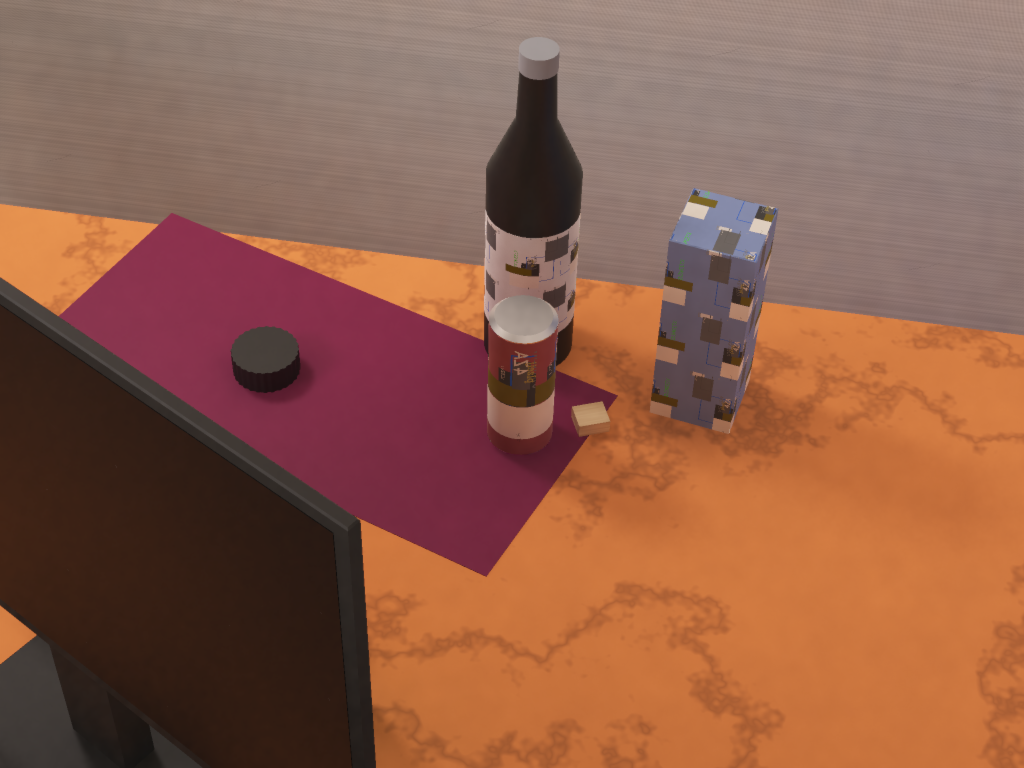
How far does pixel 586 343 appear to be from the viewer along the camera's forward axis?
4.926 ft

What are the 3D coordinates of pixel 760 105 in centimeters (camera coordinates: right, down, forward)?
(25.2, -28.2, 177.1)

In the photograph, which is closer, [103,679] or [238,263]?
[103,679]

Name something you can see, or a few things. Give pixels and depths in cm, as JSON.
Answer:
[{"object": "block", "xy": [590, 419], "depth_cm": 142.1}, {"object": "can", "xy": [521, 374], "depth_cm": 133.7}]

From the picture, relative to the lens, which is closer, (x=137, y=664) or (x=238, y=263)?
(x=137, y=664)

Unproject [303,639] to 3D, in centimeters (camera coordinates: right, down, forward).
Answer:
(-10.1, 12.3, 84.4)

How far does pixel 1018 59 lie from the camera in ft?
5.524

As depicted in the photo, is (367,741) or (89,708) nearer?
(367,741)

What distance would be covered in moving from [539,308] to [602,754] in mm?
340

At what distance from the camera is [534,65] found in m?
1.278

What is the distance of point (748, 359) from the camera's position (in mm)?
1422

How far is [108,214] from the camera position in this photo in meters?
2.030

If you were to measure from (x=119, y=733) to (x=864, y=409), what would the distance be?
663 mm

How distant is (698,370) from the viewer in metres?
1.392

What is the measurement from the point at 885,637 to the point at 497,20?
0.775 metres

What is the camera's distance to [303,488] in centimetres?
76.6

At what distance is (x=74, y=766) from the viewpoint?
46.80 inches

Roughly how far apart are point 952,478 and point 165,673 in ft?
2.265
